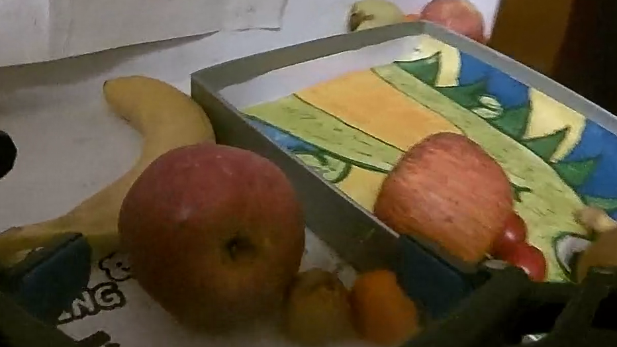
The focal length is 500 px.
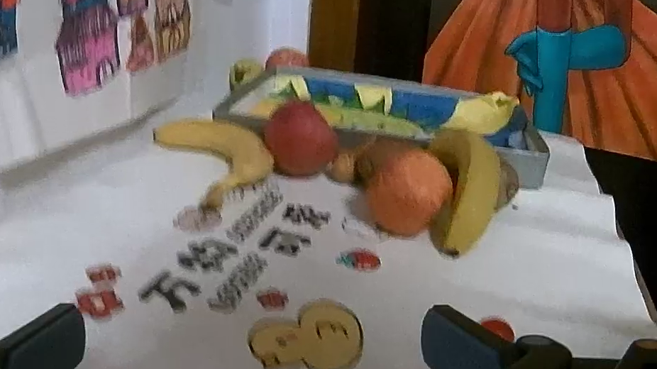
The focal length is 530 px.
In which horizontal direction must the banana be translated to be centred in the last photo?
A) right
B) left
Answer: A
